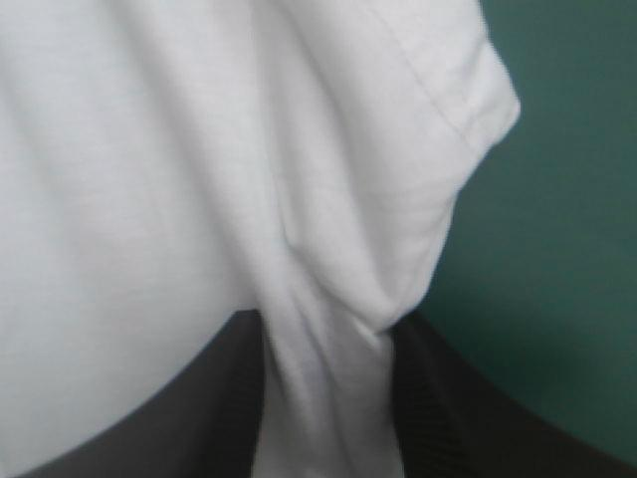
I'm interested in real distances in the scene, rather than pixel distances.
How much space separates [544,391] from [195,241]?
0.095 metres

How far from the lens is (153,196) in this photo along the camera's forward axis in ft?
0.421

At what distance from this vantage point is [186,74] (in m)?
0.120

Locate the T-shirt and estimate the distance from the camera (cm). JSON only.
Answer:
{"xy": [150, 179], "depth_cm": 12.8}

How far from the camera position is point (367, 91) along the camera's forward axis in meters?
0.110

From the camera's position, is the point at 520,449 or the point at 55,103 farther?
the point at 55,103

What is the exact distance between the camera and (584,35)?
117 millimetres

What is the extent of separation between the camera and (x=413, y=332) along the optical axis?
10.4cm

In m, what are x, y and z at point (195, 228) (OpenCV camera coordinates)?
(-0.032, 0.003, 0.128)

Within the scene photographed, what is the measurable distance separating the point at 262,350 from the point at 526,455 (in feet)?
0.219

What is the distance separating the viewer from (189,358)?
0.430ft

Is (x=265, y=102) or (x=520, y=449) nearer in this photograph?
(x=520, y=449)

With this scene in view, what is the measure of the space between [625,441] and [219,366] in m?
0.101

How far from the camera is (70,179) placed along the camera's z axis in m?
0.128

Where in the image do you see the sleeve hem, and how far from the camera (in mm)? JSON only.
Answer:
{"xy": [467, 119], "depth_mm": 115}

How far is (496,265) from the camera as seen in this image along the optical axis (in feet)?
0.399

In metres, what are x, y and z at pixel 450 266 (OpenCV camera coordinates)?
(0.033, 0.012, 0.121)

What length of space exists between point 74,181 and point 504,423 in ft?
0.370
